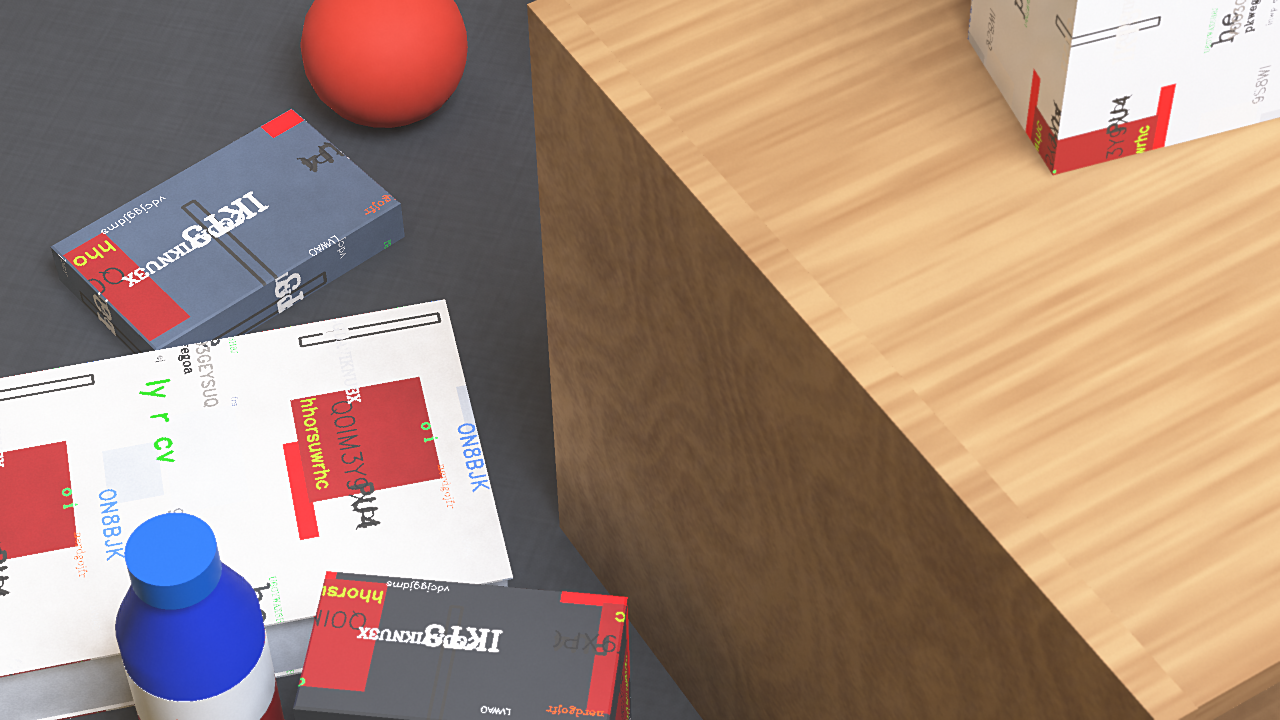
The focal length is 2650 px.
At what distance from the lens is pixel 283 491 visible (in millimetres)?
1001

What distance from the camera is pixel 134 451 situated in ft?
3.33

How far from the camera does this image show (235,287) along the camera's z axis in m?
1.09

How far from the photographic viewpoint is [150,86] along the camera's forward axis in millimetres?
1198

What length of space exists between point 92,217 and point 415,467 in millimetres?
228

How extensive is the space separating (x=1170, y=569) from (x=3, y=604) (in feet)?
1.54

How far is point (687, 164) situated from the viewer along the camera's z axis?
0.78m

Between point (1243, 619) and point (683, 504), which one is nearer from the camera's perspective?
point (1243, 619)

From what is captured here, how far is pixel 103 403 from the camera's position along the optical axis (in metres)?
1.03

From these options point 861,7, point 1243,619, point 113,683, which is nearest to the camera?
point 1243,619

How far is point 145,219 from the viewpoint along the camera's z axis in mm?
1113

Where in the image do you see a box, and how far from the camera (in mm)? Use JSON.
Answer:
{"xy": [229, 239], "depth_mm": 1104}

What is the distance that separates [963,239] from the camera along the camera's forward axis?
76.0cm

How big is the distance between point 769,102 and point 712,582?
184 mm

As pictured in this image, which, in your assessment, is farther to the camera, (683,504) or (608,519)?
(608,519)

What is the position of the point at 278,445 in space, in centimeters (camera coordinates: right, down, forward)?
(-13.9, 3.3, 101.6)

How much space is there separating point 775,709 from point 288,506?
0.21 meters

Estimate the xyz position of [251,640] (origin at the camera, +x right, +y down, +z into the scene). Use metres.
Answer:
(-0.130, 0.094, 0.887)
